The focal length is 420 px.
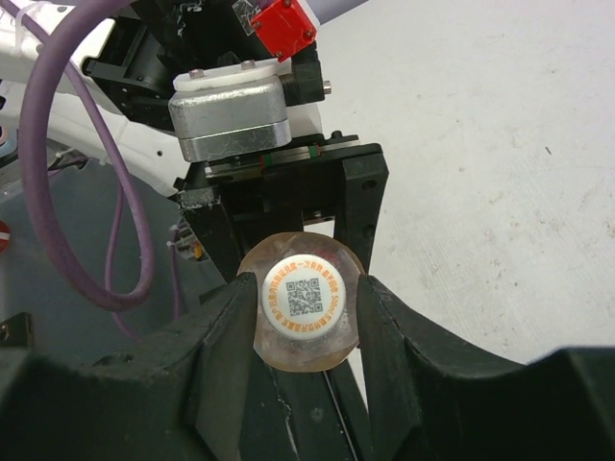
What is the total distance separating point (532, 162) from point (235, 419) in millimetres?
543

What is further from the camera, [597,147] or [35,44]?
[597,147]

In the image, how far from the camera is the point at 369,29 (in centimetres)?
68.8

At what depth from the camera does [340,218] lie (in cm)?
23.5

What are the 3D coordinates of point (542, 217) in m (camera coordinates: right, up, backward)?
(0.291, 0.016, -0.508)

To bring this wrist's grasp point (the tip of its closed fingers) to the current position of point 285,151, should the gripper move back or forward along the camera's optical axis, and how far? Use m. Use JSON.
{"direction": "forward", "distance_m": 0.059}

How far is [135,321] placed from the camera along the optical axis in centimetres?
62.5

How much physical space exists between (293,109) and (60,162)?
0.73m

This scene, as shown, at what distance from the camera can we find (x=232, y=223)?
0.708 ft

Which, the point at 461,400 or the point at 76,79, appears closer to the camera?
the point at 461,400

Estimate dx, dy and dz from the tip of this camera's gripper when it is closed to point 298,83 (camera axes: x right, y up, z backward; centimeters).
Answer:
(-0.3, 7.3, -0.5)

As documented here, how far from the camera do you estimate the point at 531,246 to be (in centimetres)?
50.0

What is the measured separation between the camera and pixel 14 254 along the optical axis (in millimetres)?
745

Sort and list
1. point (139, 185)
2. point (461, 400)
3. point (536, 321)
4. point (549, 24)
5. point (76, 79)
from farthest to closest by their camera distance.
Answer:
point (139, 185) > point (549, 24) > point (536, 321) > point (76, 79) > point (461, 400)

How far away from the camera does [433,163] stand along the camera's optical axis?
22.63 inches

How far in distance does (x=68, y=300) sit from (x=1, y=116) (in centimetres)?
36.8

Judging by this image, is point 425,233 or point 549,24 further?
point 549,24

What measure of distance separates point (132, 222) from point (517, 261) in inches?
22.72

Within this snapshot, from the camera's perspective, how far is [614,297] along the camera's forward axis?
456mm

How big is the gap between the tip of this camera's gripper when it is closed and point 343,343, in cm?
2.9

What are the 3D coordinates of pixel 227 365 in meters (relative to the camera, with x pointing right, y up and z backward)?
(-0.019, -0.032, -0.100)

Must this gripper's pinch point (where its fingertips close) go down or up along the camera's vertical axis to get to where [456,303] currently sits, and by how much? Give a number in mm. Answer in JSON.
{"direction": "down", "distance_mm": 71}

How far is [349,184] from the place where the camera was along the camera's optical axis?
0.20 metres

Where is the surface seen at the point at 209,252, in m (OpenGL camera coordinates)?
(-0.052, -0.011, -0.223)

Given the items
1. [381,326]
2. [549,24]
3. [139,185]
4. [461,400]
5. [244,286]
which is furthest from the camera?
[139,185]

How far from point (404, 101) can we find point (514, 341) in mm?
367

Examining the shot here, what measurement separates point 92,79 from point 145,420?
0.957 feet
